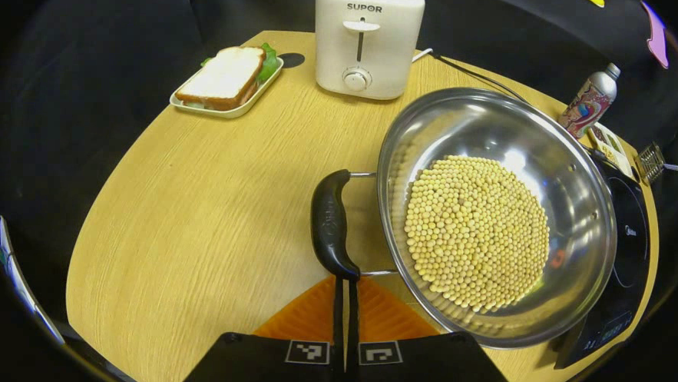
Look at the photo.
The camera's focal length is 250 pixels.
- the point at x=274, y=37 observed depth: 16 in
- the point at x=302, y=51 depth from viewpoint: 14 in
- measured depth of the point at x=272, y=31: 16 in
